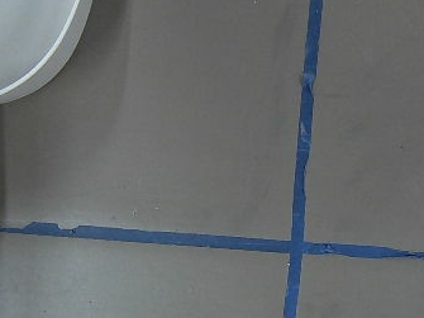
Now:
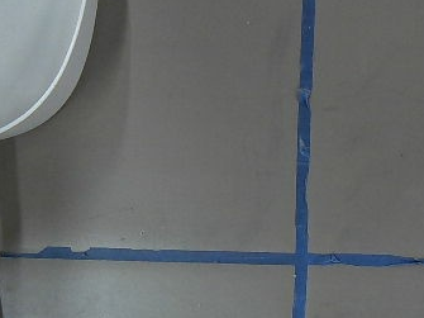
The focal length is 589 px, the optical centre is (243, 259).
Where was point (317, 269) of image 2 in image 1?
[311, 258]
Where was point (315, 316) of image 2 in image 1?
[307, 305]
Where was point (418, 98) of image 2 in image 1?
[421, 91]
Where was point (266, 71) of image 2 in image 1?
[270, 54]
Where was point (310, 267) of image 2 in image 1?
[305, 256]
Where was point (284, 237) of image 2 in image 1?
[280, 224]
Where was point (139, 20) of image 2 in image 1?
out of view
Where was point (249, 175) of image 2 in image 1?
[248, 159]
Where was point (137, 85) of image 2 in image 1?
[136, 59]
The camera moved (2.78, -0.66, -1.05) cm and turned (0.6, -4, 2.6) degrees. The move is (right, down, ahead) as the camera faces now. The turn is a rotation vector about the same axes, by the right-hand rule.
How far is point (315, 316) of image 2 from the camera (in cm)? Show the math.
In image 1: (307, 305)
Lens distortion: small
Corrected for the turn = (307, 305) rotated by (-0.6, 4, -2.6) degrees = (351, 308)
Shift in x = 351 - 315 = 36 px
Pixels from centre = 351 - 243 = 108 px
Depth = (focal length · move right - pixels from centre · move ahead) / shift = (589 · 2.78 - 108 · (-1.05)) / 36 = (1637.42 - (-113.4)) / 36 = 1750.82 / 36 = 48.6 cm
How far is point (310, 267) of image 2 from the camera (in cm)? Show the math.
In image 1: (305, 256)
Lens distortion: small
Corrected for the turn = (305, 256) rotated by (-0.6, 4, -2.6) degrees = (347, 258)
Shift in x = 347 - 310 = 37 px
Pixels from centre = 347 - 243 = 104 px
Depth = (focal length · move right - pixels from centre · move ahead) / shift = (589 · 2.78 - 104 · (-1.05)) / 37 = (1637.42 - (-109.2)) / 37 = 1746.62 / 37 = 47.2 cm
